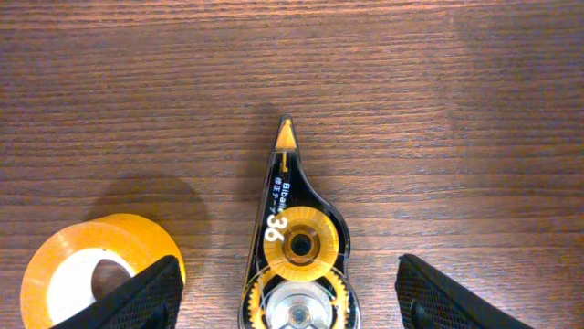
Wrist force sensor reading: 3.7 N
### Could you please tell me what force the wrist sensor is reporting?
The wrist force sensor is reporting 3.7 N.

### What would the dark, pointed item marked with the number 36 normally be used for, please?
Covering up writing mistakes.

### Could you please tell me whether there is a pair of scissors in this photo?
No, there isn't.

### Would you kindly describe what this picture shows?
A black and yellow correction tape dispenser and a roll of yellowish tape lie on a dark wooden surface, with dark gripper fingers at the bottom edge.

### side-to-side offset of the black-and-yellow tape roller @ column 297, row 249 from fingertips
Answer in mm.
right by 3mm

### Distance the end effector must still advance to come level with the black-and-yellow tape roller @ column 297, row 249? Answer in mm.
roughly 15mm

